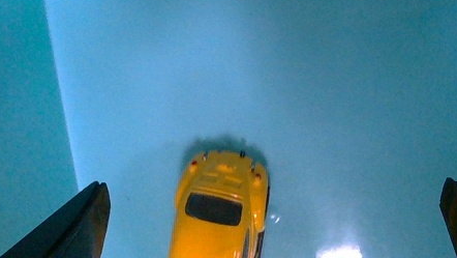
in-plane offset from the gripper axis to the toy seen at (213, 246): 2 cm to the left, 8 cm down
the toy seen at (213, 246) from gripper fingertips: 10 cm
